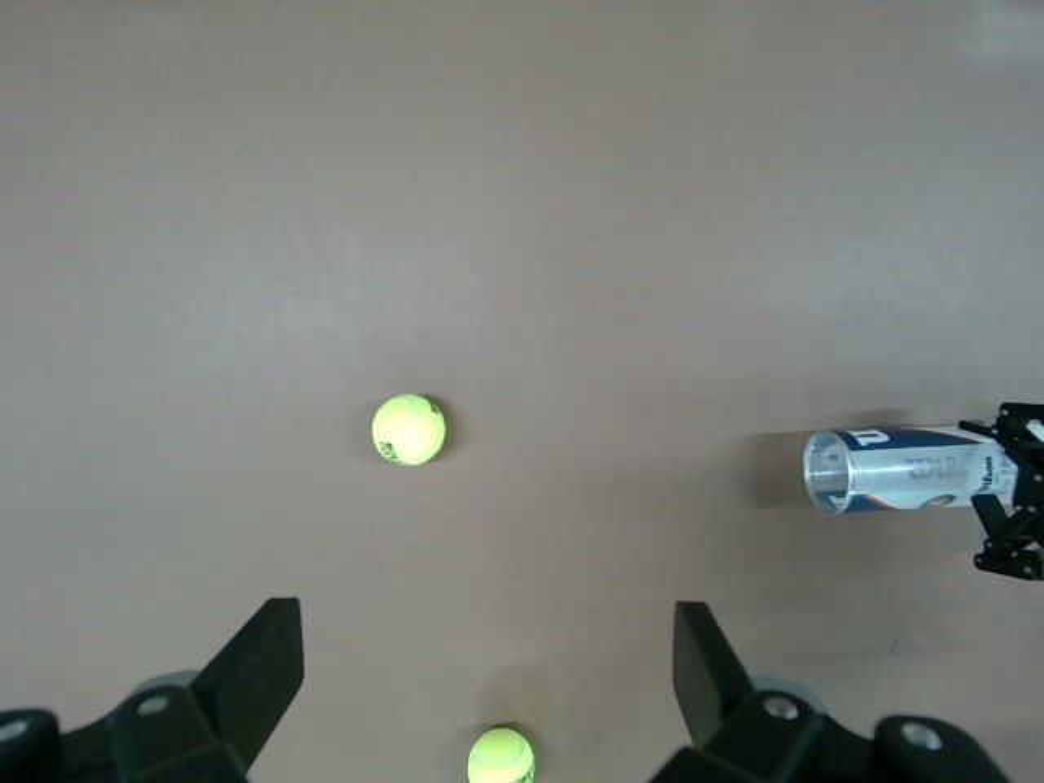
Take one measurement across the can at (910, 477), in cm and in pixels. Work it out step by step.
Physical size ≈ 6.6 cm
Endpoints: (908, 427), (912, 507)
Size in the image = √((912 − 908)² + (507 − 427)²) = 80 px
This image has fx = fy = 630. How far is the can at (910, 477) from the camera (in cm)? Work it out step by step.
Distance = focal length × physical size ÷ size in the image = 630 × 6.6 ÷ 80 = 52.0 cm
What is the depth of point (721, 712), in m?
0.113
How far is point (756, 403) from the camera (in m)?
0.634
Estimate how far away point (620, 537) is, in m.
0.648
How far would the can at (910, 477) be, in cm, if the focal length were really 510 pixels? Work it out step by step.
Distance = focal length × physical size ÷ size in the image = 510 × 6.6 ÷ 80 = 42.1 cm
